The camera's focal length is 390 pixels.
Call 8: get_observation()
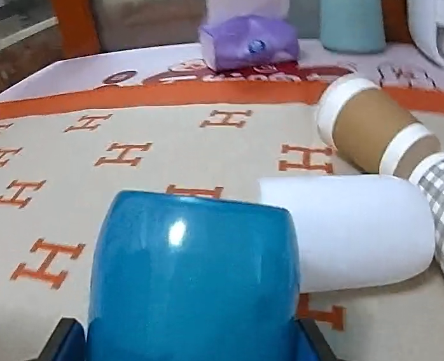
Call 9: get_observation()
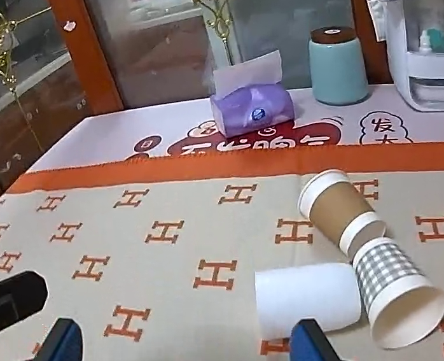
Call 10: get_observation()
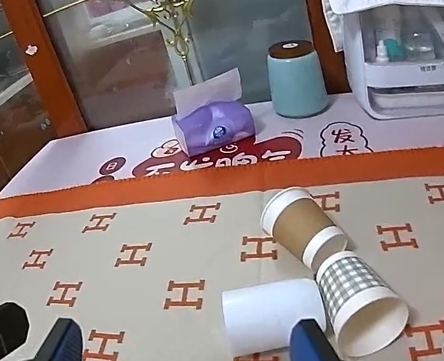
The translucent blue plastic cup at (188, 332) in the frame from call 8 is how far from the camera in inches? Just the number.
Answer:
3.7
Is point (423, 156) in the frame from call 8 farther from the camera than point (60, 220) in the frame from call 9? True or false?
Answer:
False
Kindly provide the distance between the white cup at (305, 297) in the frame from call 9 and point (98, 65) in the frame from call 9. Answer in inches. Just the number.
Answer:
31.8
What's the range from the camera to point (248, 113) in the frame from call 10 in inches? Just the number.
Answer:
27.5
